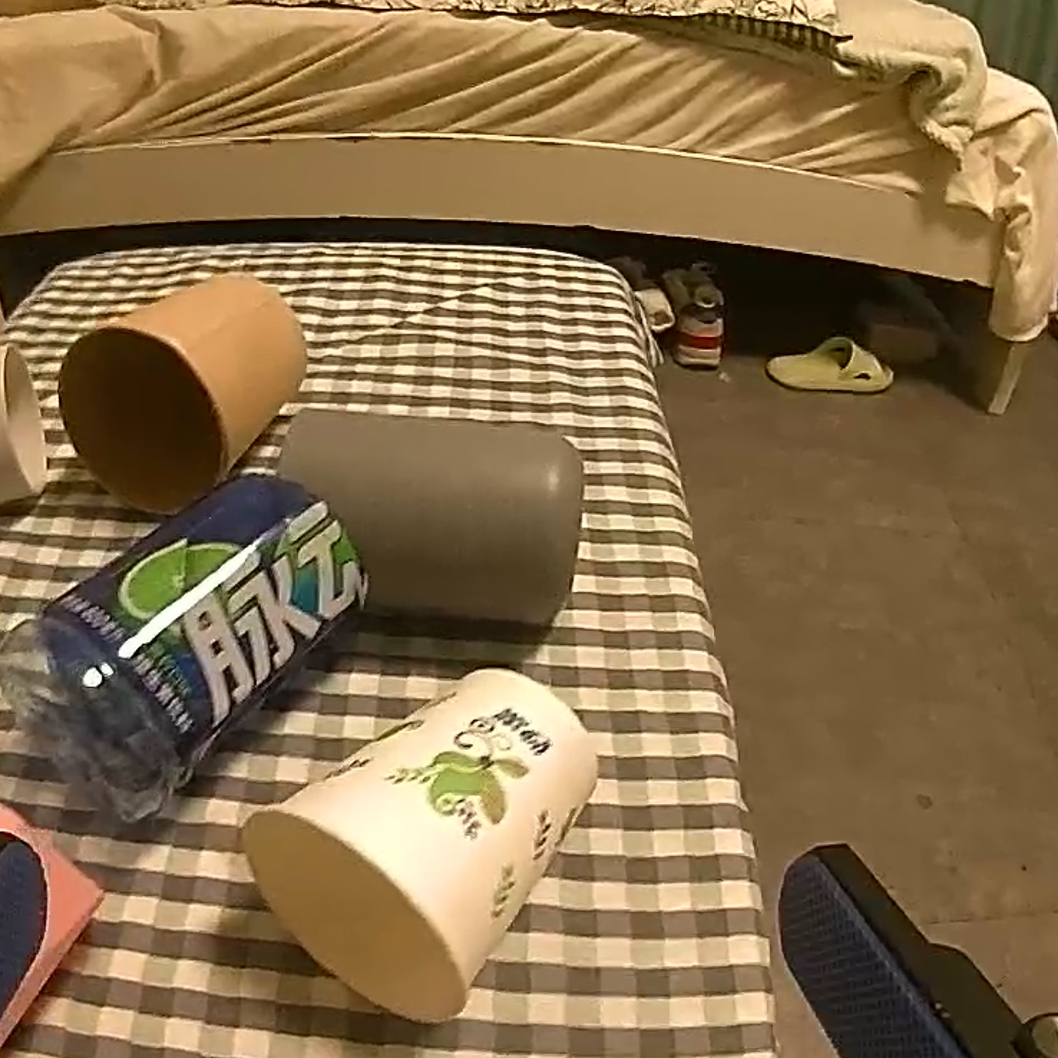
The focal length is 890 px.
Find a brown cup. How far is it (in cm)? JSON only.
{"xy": [167, 390], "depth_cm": 38.5}
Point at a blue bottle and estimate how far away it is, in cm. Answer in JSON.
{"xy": [174, 642], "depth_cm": 24.1}
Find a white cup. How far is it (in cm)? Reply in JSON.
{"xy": [397, 863], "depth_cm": 18.5}
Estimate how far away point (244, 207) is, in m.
1.24
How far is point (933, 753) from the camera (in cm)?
87.2
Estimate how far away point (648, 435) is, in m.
0.41
